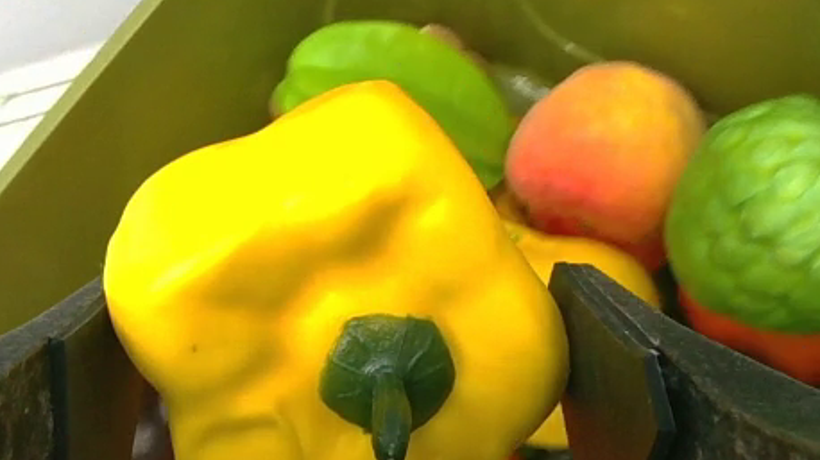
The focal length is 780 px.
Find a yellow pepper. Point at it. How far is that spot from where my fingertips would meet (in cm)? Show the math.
Where the fingertips would meet: at (356, 278), depth ≈ 14.9 cm
Yellow pepper: at (337, 319), depth ≈ 11.4 cm
Ahead = object depth - fingertip depth = 11.4 - 14.9 = -3.5 cm
Right of the fingertips ≈ -0.1 cm
Down from the fingertips ≈ 0.2 cm
Total distance = √(ahead² + right² + down²) = √((-3.5)² + (-0.1)² + 0.2²) = 3.5 cm
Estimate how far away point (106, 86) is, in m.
0.258
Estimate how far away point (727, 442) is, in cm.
7.4
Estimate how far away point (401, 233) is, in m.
0.115
